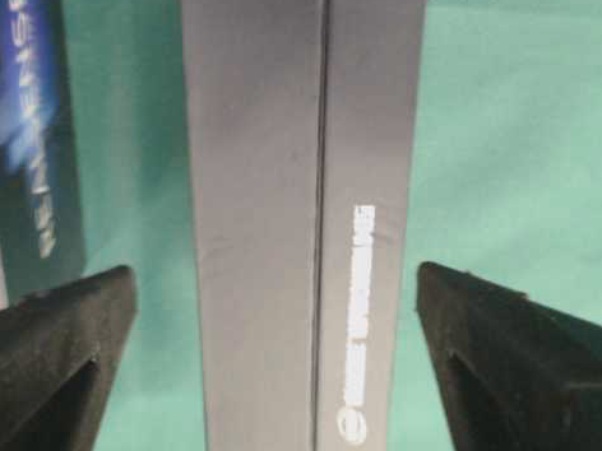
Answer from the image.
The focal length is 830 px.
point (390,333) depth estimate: 22 cm
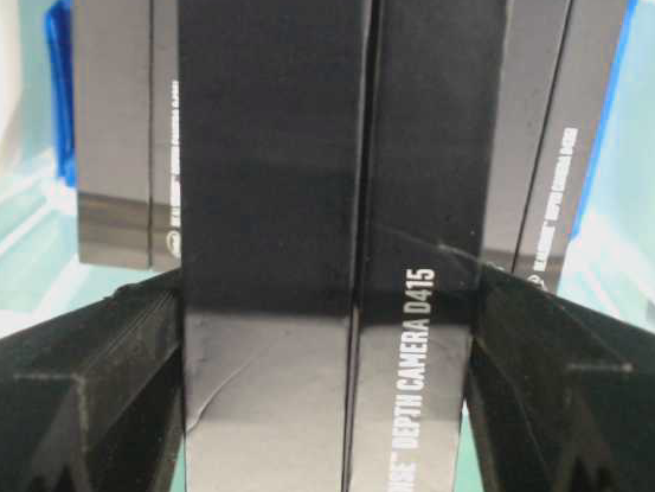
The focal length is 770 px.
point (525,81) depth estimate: 29 cm
